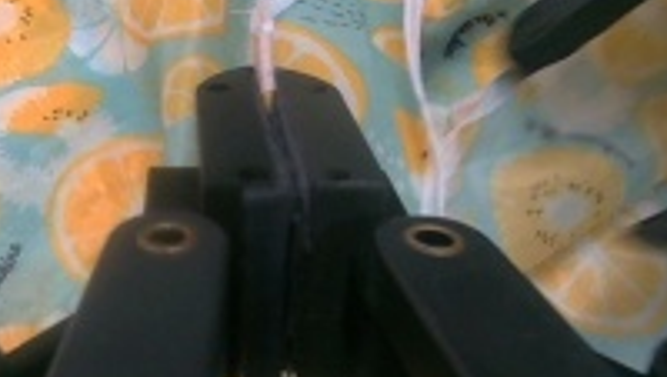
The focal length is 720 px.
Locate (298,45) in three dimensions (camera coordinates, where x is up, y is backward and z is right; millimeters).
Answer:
(45, -227, -12)

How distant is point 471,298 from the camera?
0.243 feet

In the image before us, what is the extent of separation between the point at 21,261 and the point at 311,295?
0.12 meters

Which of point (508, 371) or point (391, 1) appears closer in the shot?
point (508, 371)

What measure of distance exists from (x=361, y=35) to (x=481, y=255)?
166 mm

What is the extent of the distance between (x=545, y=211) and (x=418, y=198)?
37 mm

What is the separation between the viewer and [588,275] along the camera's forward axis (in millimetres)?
224

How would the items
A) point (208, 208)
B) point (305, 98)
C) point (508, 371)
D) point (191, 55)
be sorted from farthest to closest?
point (191, 55), point (305, 98), point (208, 208), point (508, 371)

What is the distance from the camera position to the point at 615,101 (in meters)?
0.24

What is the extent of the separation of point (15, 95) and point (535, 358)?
18.3 centimetres

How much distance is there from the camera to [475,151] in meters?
0.23

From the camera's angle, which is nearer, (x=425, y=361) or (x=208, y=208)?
(x=425, y=361)

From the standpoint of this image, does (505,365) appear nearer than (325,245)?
Yes

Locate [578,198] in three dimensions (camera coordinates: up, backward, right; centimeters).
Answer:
(-0.3, -22.3, 6.9)

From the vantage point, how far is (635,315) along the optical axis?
224 millimetres

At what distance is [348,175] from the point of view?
0.10 metres

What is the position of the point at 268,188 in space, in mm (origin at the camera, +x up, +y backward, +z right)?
(0, -90, -8)

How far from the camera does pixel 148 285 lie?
72 millimetres

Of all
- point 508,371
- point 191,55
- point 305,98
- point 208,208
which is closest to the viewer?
point 508,371

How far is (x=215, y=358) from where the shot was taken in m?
0.07

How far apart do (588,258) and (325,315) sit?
15.0 centimetres

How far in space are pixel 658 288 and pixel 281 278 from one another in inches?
6.70

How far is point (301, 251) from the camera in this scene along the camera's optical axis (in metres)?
0.09
